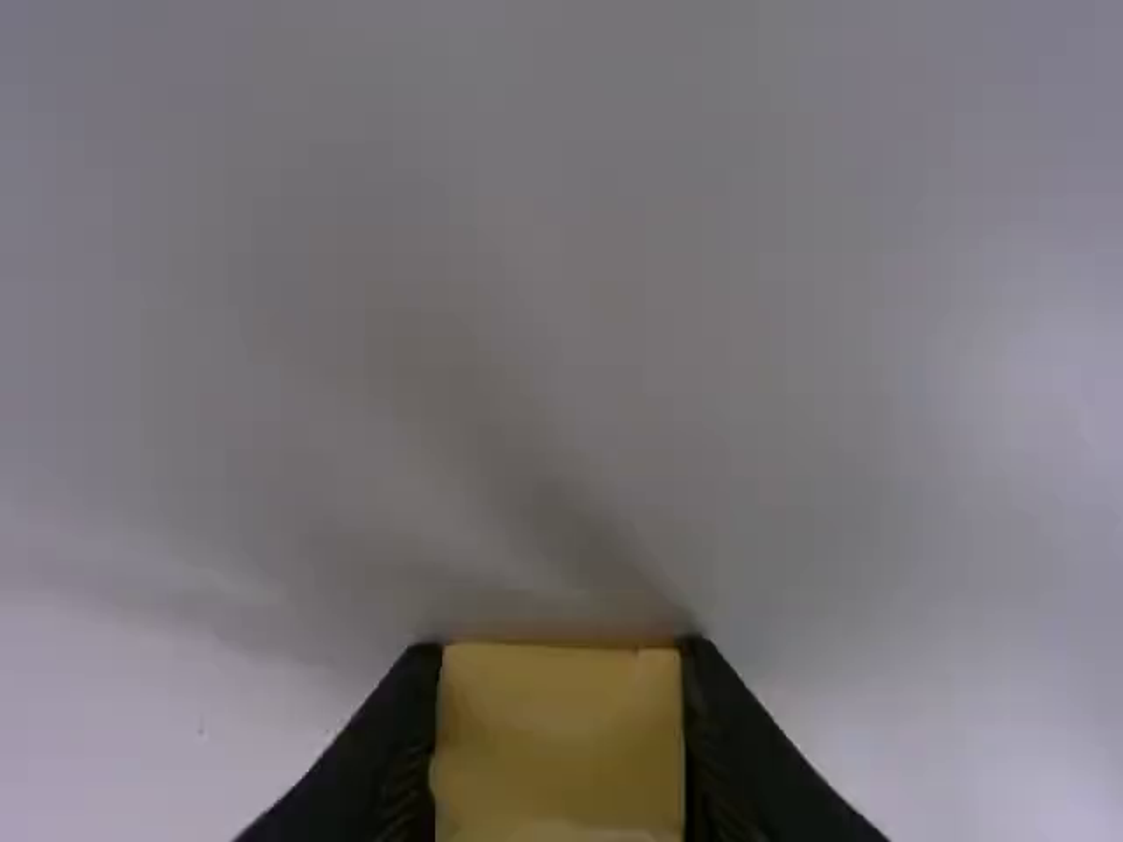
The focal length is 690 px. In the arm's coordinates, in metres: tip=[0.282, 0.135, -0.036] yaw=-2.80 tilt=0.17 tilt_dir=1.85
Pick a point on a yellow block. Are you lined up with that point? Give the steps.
Yellow block: pixel (558, 741)
Spot straight below the gripper: (568, 681)
Error right in the image ≈ -0.002 m
Error up in the image ≈ 0.004 m
Image right, in the arm's axes = (cos(yaw), sin(yaw)) = (cos(-2.80), sin(-2.80)) = (-0.942, -0.335)
Image up, in the arm's axes = (-sin(yaw), cos(yaw)) = (0.335, -0.942)
Move = error right × image right + error up × image up = -0.002 × (-0.942, -0.335) + 0.004 × (0.335, -0.942) = (0.003, -0.003) m
Goal = tip + move = (0.282, 0.135) + (0.003, -0.003) = (0.285, 0.132) m
Length of the move = √(0.003² + (-0.003)²) = 0.004 m
Lined up (within 0.02 m)? 0.004 < 0.02, so yes
